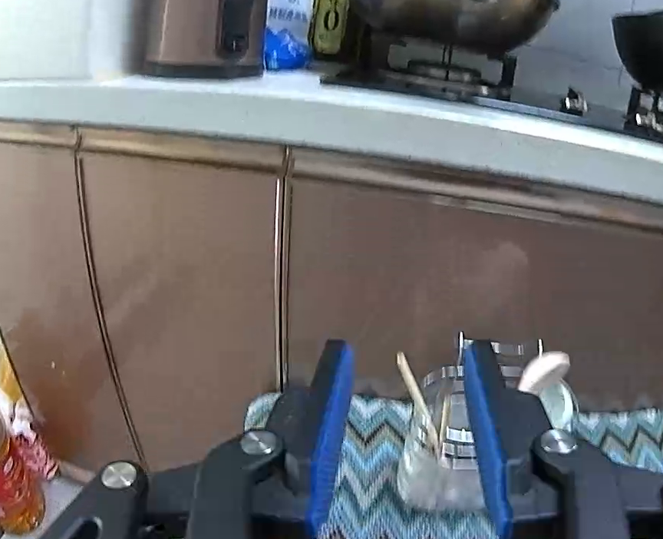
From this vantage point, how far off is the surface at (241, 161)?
449 mm

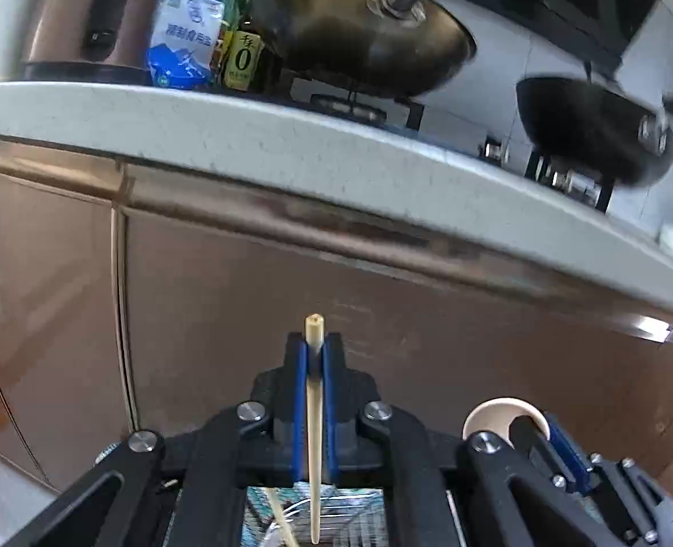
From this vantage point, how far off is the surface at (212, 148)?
187 mm

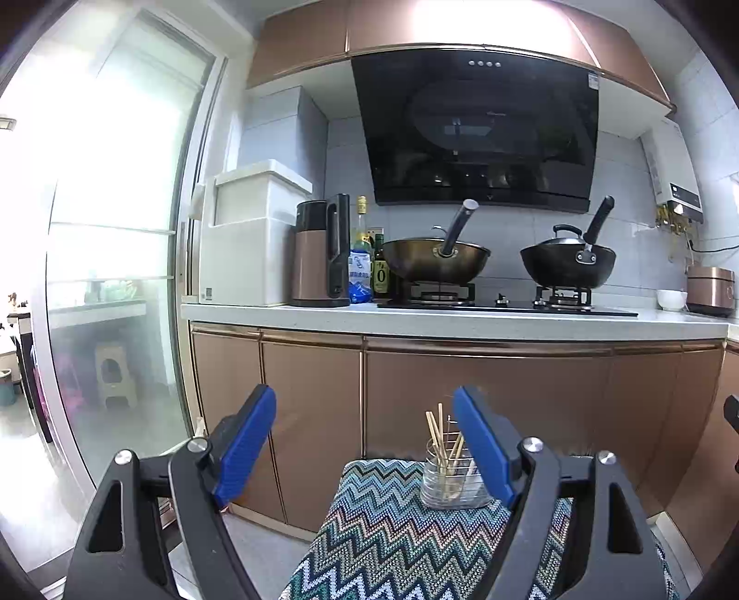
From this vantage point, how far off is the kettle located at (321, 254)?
648 mm

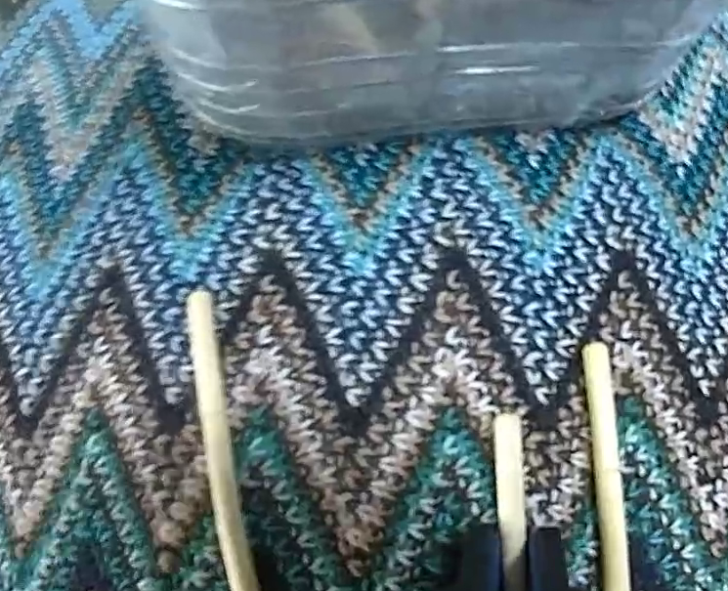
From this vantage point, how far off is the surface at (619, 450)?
122 mm

